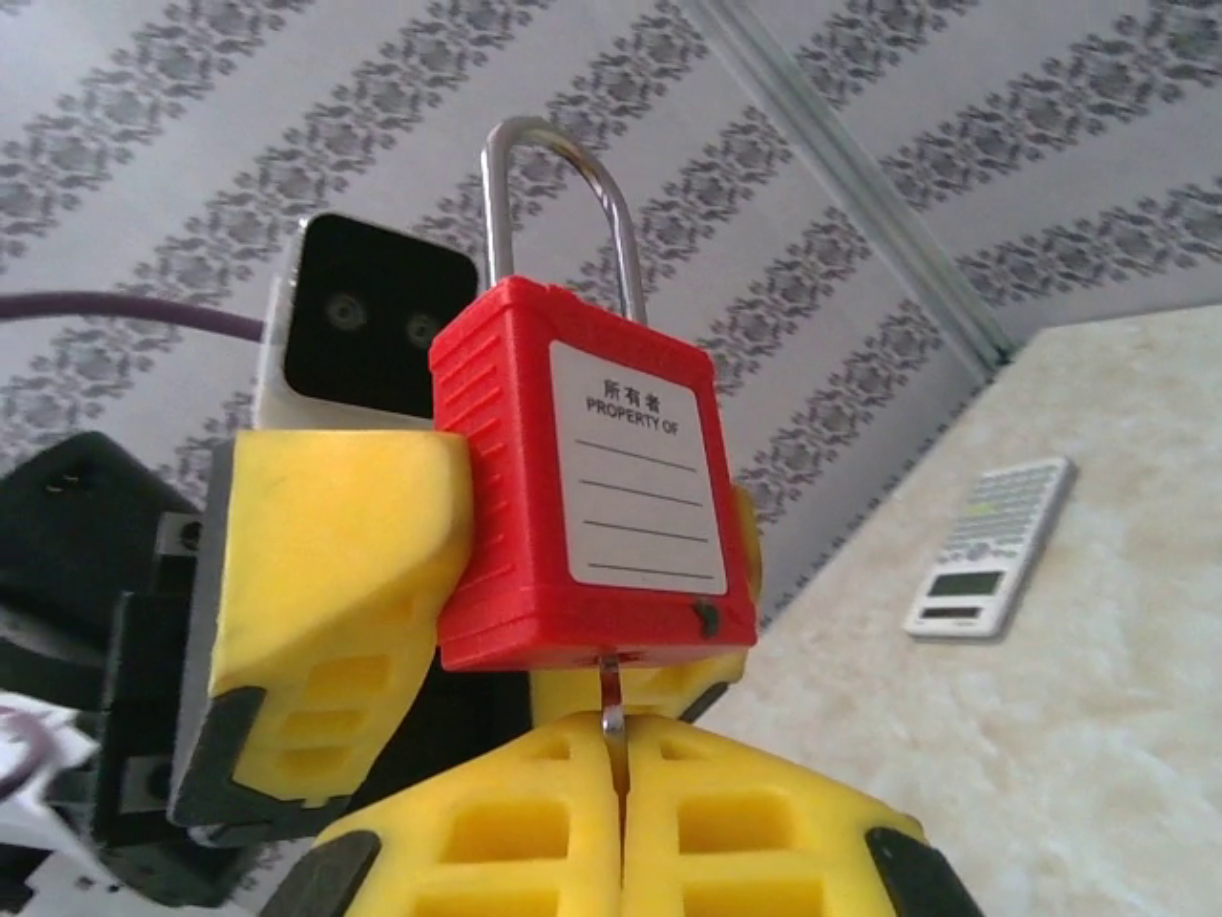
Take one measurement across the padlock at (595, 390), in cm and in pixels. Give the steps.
True span ≈ 4.1 cm
Edges: (433, 396), (714, 386)
Apparent span = √((714 - 433)² + (396 - 386)²) = 281 px
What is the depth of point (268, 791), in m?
0.11
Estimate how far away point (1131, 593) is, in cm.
44.9
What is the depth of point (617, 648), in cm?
8.7
